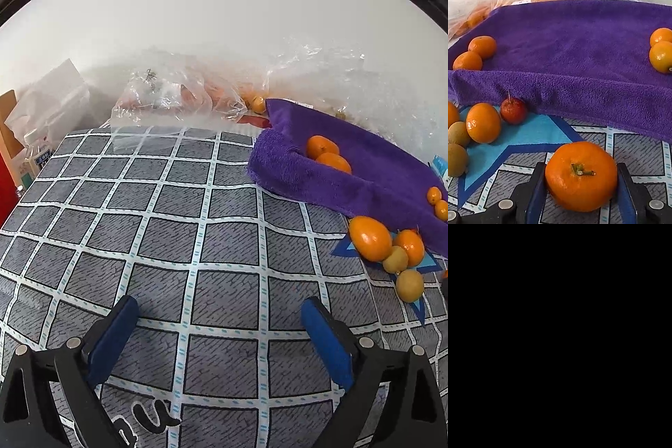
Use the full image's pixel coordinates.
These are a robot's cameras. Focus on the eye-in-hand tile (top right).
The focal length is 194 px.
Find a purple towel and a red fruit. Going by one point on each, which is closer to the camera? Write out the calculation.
Purple towel: at (593, 62), depth ~ 19.9 cm
Red fruit: at (513, 110), depth ~ 15.3 cm
Depths: 15.3 < 19.9
Closer: red fruit
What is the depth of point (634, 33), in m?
0.239
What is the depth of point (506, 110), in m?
0.152
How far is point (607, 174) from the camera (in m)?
0.096
